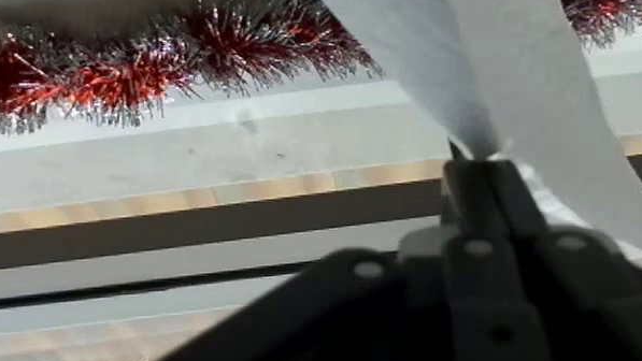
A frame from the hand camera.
camera distance difference the surface at column 456, row 161 vs the surface at column 246, row 341 (cm) = 5.8
estimated 3D distance, the surface at column 303, row 26 to the surface at column 83, row 37 (cm) = 17.9
distance camera to the surface at column 238, row 236 (cm) = 75.1
viewer distance to the surface at column 307, row 18 (cm) = 60.9
